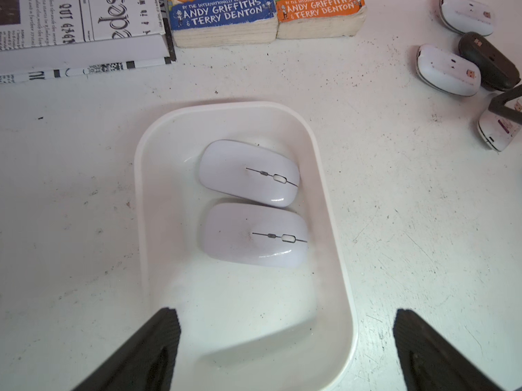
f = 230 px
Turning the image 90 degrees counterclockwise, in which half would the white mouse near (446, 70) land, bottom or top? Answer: top
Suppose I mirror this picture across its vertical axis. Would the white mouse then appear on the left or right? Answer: left
